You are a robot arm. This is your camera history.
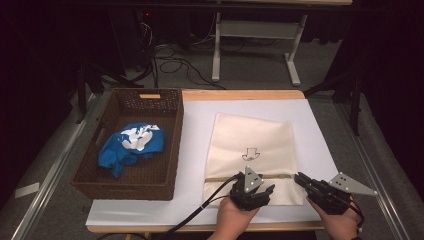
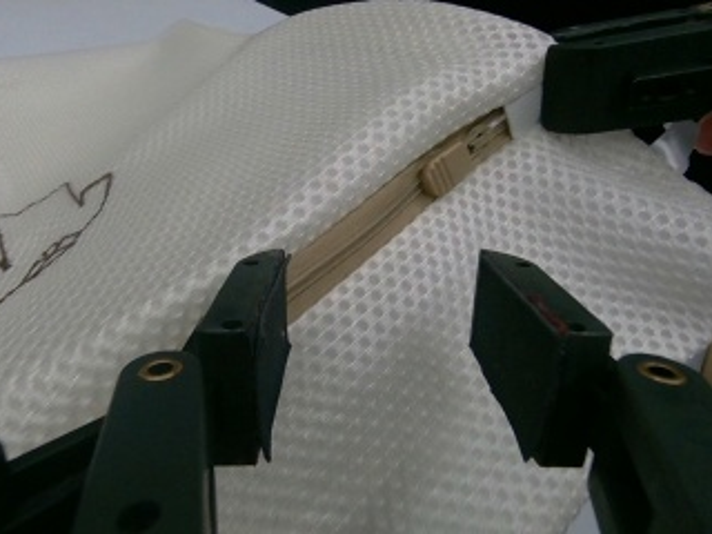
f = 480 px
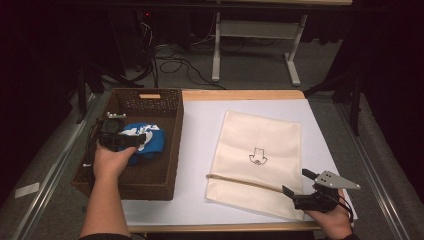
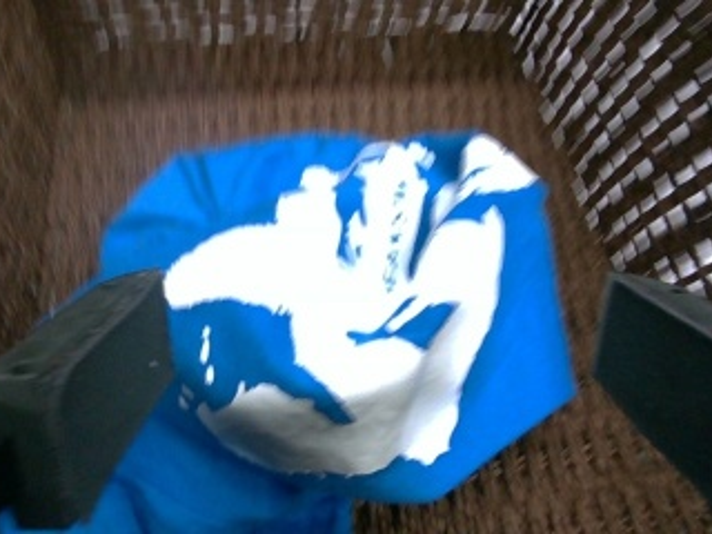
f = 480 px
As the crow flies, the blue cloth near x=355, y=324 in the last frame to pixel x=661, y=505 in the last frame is 15.7 centimetres.
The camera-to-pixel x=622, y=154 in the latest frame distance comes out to 21.7 centimetres.
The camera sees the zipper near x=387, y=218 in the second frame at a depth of 13.0 centimetres.
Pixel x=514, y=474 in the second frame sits 10.4 centimetres from the camera.
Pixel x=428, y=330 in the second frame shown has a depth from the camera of 12.5 centimetres.
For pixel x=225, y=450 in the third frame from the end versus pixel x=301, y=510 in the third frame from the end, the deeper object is pixel x=301, y=510 in the third frame from the end.
